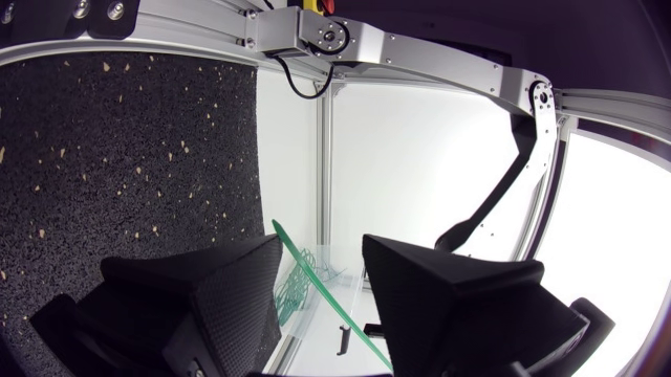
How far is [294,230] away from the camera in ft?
1.901

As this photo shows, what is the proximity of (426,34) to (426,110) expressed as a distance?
2.239m

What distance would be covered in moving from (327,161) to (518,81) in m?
0.569

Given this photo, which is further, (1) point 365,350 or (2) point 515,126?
(1) point 365,350

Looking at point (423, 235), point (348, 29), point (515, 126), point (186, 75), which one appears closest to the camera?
point (186, 75)

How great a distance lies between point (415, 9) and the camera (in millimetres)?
2055

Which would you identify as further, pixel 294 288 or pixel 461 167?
pixel 461 167

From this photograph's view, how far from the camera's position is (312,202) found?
0.716 metres

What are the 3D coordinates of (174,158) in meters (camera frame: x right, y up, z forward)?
(-0.146, 0.018, 0.197)

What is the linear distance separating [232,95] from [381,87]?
0.482 m

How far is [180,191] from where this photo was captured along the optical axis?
0.684ft

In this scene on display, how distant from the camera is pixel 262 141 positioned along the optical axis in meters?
0.390

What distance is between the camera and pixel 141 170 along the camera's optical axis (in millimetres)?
158

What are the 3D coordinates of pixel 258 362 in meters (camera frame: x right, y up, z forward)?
(-0.142, -0.394, 0.375)

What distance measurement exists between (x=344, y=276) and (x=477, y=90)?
1.468 feet

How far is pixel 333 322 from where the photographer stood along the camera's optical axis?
43.0 centimetres

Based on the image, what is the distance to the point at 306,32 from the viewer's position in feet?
0.762
